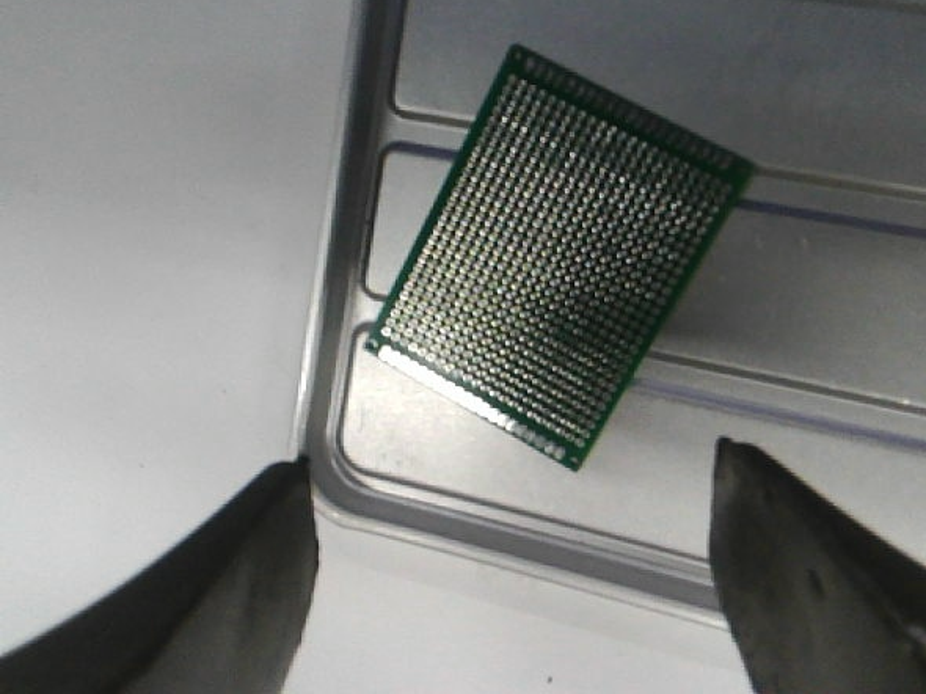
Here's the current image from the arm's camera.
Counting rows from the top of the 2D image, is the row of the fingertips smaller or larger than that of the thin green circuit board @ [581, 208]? larger
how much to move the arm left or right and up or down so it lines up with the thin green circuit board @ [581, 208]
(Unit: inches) 0.6 inches to the right; 1.1 inches up
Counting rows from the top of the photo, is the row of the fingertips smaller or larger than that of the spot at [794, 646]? smaller
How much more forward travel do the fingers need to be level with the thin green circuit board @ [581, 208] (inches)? approx. 2.9 inches
